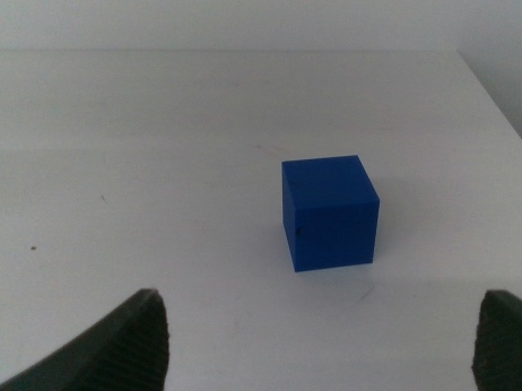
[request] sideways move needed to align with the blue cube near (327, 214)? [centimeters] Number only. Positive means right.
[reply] 1.1
